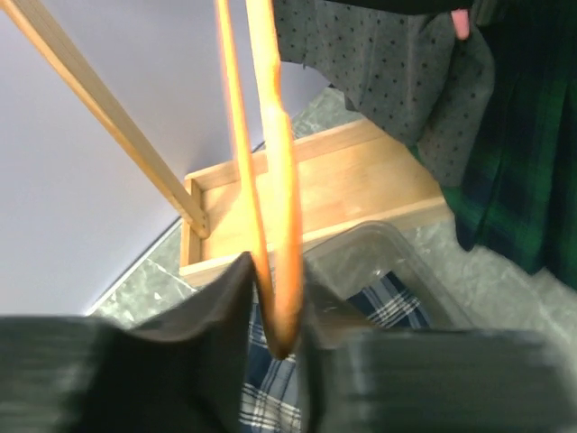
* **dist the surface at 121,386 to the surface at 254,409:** 0.39 meters.
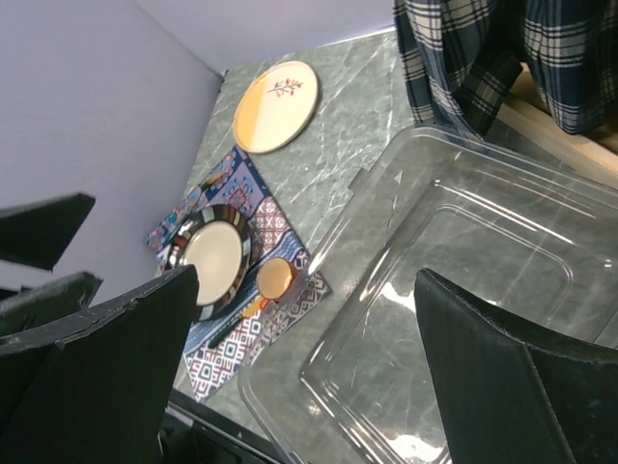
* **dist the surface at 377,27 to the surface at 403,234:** 0.41 meters.
